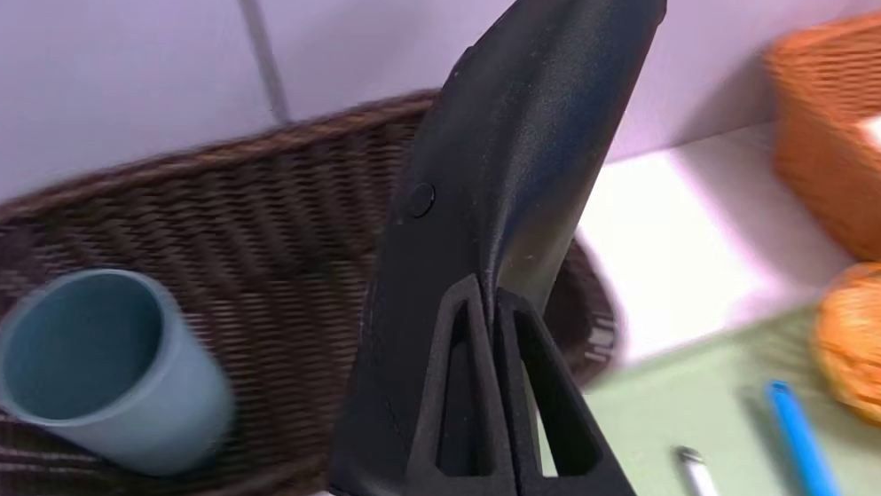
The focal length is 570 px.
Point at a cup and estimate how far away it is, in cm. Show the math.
Pixel: (106, 371)
Endpoints: (8, 313), (234, 418)
Size in pixels = √((234 - 8)² + (418 - 313)²) = 249 px
Physical size ≈ 11.9 cm
Depth = focal length · physical size / size in pixels = 570 · 11.9 / 249 = 27.2 cm
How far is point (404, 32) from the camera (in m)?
0.30
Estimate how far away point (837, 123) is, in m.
0.38
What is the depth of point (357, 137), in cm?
32.9
